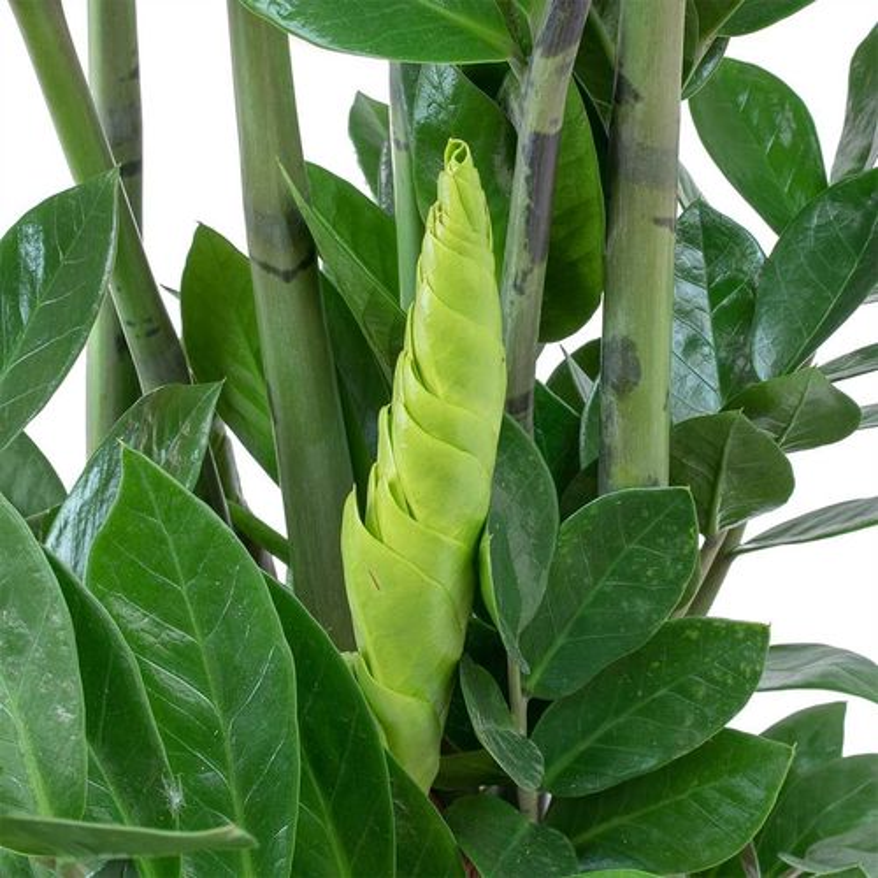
Which object lies further away from the lens, the young pale green leaflet or the plant stem seen at column 404, row 187? Answer in a sentence. -> I'd go with the plant stem.
The young pale green leaflet seen at column 432, row 478 is how far from the plant stem seen at column 404, row 187? Answer in a sentence. -> My estimate is 13.4 centimeters.
What distance separates the glossy dark green leaf seen at column 227, row 339 from the camera? Tell me briefly. -> Around 74.3 centimeters.
What's the end-to-end length of the young pale green leaflet? Tell me briefly. -> Estimated 14.6 centimeters.
